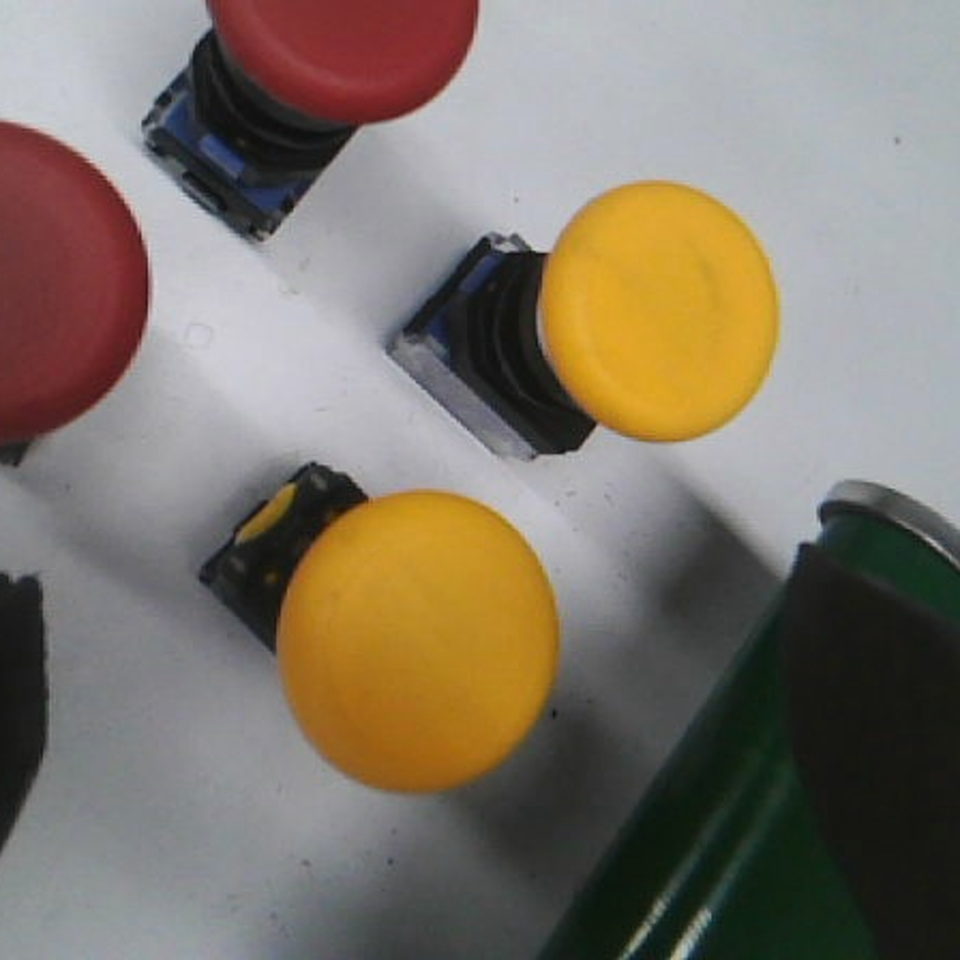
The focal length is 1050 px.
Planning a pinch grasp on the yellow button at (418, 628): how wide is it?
Looks like 38 millimetres.
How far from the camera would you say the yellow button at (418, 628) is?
Roughly 138 millimetres.
